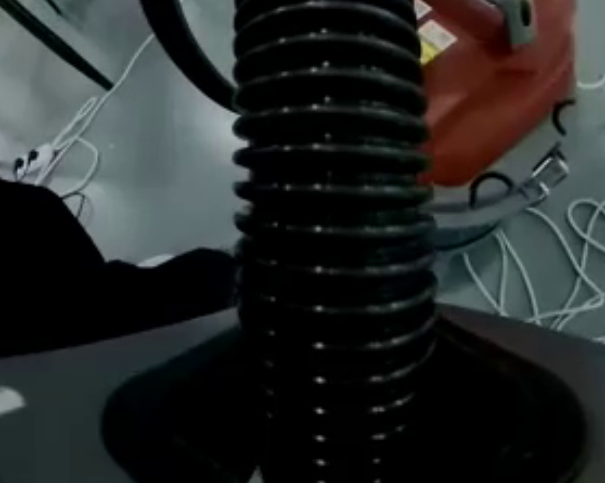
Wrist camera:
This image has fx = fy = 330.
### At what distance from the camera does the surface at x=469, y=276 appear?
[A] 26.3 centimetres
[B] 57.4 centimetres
[B]

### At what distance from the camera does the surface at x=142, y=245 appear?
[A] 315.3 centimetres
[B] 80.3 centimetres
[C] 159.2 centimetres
[B]

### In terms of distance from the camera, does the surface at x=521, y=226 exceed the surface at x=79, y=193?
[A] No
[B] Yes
[A]

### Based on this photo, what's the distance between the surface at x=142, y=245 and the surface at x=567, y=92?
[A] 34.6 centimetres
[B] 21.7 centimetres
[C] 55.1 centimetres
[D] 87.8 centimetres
[D]

